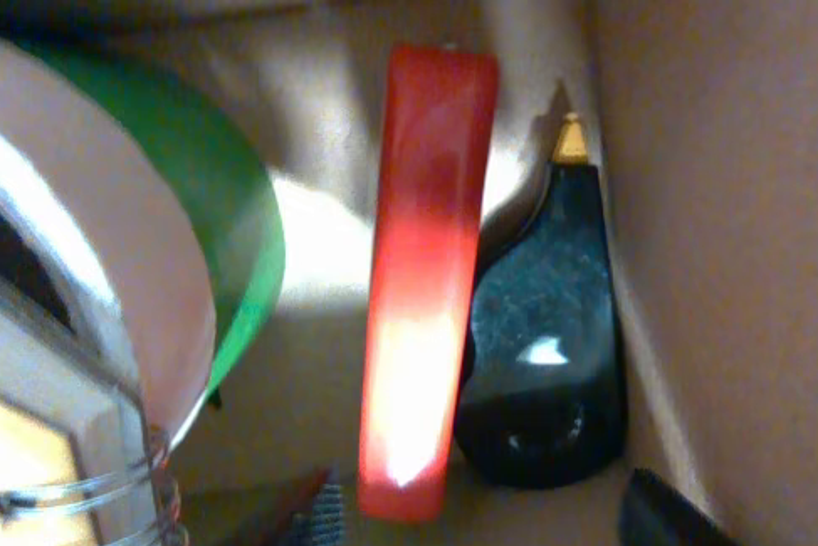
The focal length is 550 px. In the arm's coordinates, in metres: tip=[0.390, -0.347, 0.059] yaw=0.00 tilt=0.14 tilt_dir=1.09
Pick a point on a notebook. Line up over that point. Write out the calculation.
Notebook: at (61, 531)
Spot straight below the gripper: (465, 414)
Error right in the image ~ -0.051 m
Error up in the image ~ 0.015 m (measured parallel to the ground, though from here the point appears below the landing spot)
Image right, in the arm's axes = (cos(yaw), sin(yaw)) = (cos(0.00), sin(0.00)) = (1.000, 0.000)
Image up, in the arm's axes = (-sin(yaw), cos(yaw)) = (0.000, 1.000)
Move = error right * image right + error up * image up = -0.051 * (1.000, 0.000) + 0.015 * (0.000, 1.000) = (-0.051, 0.015) m
Goal = tip + move = (0.390, -0.347) + (-0.051, 0.015) = (0.339, -0.332) m
Distance to move = sqrt((-0.051)**2 + 0.015**2) = 0.053 m
Already lined up (within 0.02 m)? 0.053 >= 0.02, so no
